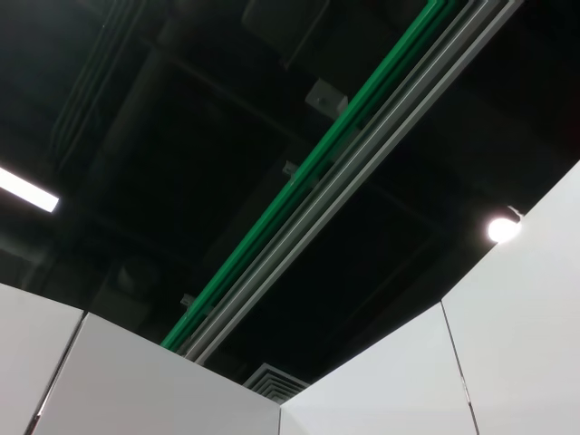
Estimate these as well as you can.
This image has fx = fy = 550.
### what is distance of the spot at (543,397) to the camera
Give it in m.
roughly 0.637 m

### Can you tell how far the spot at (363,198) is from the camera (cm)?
roughly 239.5 cm

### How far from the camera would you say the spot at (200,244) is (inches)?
roughly 105.5 in

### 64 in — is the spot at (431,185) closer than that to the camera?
nope

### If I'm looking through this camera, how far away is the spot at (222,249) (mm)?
roughly 2691 mm

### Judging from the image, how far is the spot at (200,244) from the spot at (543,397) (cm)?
roughly 217.8 cm

